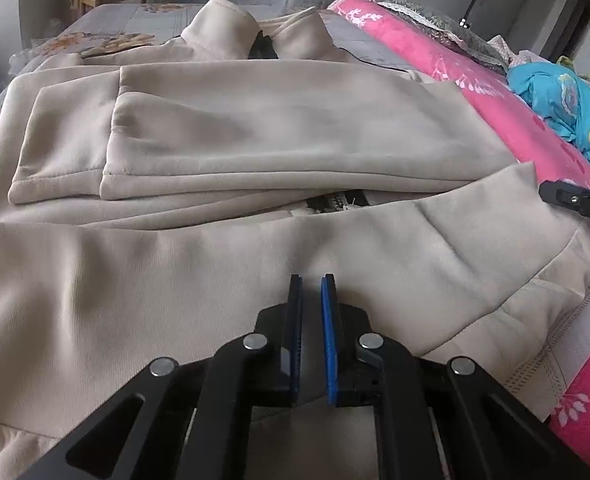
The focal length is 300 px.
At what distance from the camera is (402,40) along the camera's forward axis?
0.482 metres

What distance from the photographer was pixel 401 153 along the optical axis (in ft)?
0.633

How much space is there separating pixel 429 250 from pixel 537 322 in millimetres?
77

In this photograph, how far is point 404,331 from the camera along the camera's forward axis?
12.5cm

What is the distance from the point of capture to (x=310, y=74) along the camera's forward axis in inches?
9.54

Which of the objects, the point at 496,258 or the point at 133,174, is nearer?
the point at 133,174

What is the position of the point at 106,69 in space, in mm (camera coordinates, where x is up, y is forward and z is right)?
(136, 181, -161)

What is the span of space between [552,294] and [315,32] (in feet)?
1.110

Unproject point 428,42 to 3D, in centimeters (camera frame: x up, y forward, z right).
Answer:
(40.0, 47.0, 27.3)

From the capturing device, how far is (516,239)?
0.172m

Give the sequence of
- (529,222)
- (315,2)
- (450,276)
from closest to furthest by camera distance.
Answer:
(450,276) → (529,222) → (315,2)

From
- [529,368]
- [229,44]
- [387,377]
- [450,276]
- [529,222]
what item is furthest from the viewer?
[229,44]

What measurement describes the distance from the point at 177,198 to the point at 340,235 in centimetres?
8.2

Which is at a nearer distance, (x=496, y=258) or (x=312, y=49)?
(x=496, y=258)

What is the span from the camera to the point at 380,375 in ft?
0.233

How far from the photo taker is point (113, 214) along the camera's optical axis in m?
0.123

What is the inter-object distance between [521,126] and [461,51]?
432 mm

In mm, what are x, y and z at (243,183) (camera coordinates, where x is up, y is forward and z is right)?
(28, 146, -26)

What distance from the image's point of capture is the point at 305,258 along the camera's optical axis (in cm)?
13.5

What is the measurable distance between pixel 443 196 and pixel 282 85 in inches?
6.21

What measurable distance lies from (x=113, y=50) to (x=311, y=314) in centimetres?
36.2

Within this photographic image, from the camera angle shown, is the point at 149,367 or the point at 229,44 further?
the point at 229,44

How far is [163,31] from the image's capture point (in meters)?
0.312
